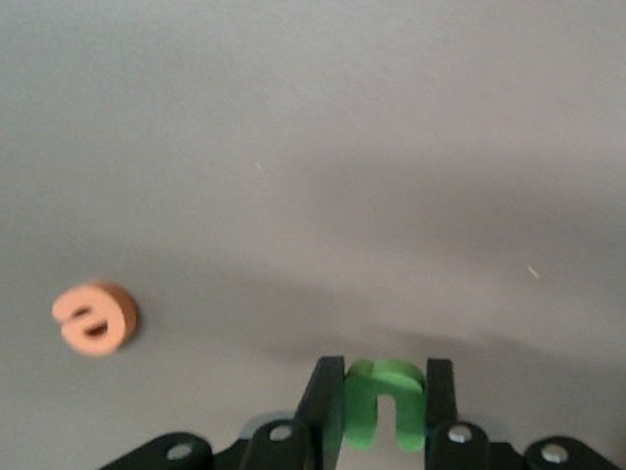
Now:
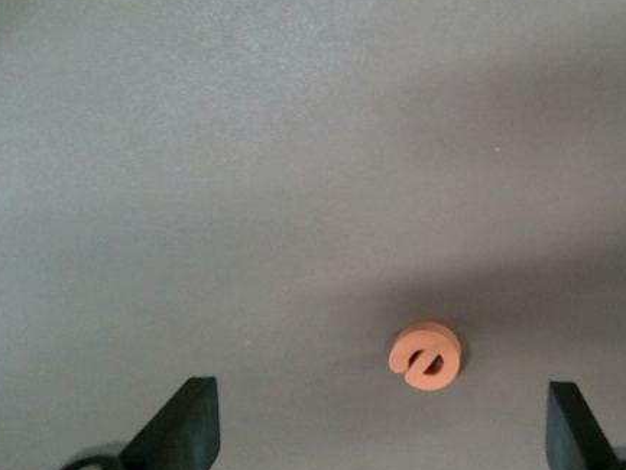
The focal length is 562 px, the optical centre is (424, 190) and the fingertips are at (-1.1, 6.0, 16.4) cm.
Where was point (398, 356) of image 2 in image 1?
[65, 303]
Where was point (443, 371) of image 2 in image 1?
[103, 340]
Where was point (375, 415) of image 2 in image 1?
[16, 349]
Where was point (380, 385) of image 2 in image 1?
[36, 323]
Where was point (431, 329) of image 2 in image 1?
[112, 294]
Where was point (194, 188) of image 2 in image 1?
out of view
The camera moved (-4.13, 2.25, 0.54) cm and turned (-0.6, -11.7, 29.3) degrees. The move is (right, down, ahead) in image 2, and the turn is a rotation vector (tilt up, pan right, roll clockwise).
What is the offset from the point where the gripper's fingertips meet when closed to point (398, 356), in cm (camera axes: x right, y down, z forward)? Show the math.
Match in image 1: (65, 303)
Lens distortion: small
Corrected for the turn = (65, 303) rotated by (0.6, 11.7, -29.3) degrees = (293, 407)
Disparity in x = 293 - 398 = -105 px
Pixels from centre = 293 - 424 = -131 px
Depth = (focal length * move right - pixels from centre * move ahead) / disparity = (562 * (-4.13) - (-131) * 0.54) / (-105) = (-2321.06 - (-70.74)) / (-105) = -2250.32 / (-105) = 21.4 cm
Right of the camera = (x - centre x) * depth / focal length = (398 - 424) * 21.4 / 562 = -1.0 cm
Down from the camera = (y - centre y) * depth / focal length = (356 - 190) * 21.4 / 562 = 6.3 cm
Offset = (right, down, depth) - fingertips = (-1.0, 6.3, 21.4) - (-1.1, 6.0, 16.4) = (0.1, 0.3, 5.0) cm
Between the fingers? no
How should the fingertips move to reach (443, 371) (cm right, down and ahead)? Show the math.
Match in image 1: (103, 340)
Lens distortion: small
Corrected for the turn = (103, 340) rotated by (0.6, 11.7, -29.3) degrees = (338, 423)
Disparity in x = 338 - 443 = -105 px
Pixels from centre = 338 - 424 = -86 px
Depth = (focal length * move right - pixels from centre * move ahead) / disparity = (562 * (-4.13) - (-86) * 0.54) / (-105) = (-2321.06 - (-46.44)) / (-105) = -2274.62 / (-105) = 21.7 cm
Right of the camera = (x - centre x) * depth / focal length = (443 - 424) * 21.7 / 562 = 0.7 cm
Down from the camera = (y - centre y) * depth / focal length = (371 - 190) * 21.7 / 562 = 7.0 cm
Offset = (right, down, depth) - fingertips = (0.7, 7.0, 21.7) - (-1.1, 6.0, 16.4) = (1.8, 1.0, 5.3) cm
Between the fingers? no
